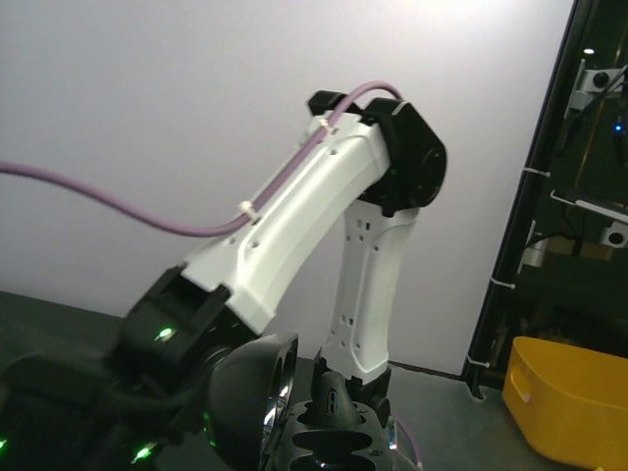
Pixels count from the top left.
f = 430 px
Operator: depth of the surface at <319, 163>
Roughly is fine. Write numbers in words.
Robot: thirty-two centimetres
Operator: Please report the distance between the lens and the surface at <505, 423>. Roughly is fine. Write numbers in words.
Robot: sixty-nine centimetres
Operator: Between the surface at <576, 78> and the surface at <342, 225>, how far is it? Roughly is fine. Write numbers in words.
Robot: forty-six centimetres
